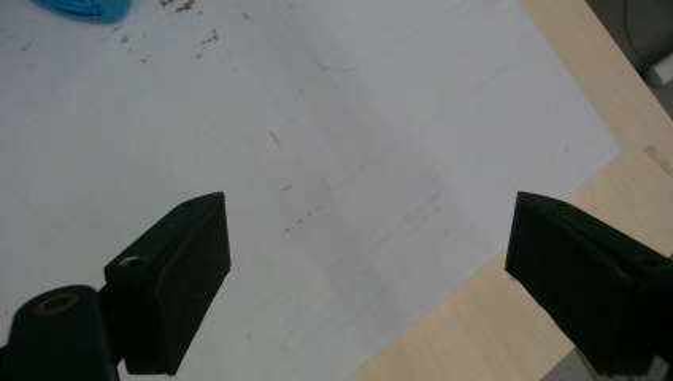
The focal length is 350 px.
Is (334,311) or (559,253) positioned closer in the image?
(559,253)

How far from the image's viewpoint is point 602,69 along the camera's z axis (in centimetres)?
33.8

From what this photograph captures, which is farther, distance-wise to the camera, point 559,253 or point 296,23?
point 296,23

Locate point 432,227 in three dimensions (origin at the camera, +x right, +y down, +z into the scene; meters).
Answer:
(0.079, 0.031, 0.281)

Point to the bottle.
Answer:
(81, 8)

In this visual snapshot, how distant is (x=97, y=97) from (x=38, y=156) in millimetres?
58

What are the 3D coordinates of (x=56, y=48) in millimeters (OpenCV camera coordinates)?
(-211, -107, 259)

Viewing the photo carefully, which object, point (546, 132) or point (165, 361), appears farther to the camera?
point (546, 132)

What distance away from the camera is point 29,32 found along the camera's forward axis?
10.14 inches

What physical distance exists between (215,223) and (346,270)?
191mm

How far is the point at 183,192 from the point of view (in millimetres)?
257

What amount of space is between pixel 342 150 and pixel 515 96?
0.550ft

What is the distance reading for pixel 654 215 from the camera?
1.049 feet

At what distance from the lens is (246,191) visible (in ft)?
0.867

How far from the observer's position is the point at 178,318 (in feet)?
0.231

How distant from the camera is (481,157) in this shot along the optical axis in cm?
29.6

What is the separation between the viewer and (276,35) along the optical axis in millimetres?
284

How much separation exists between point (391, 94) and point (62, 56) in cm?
25.6
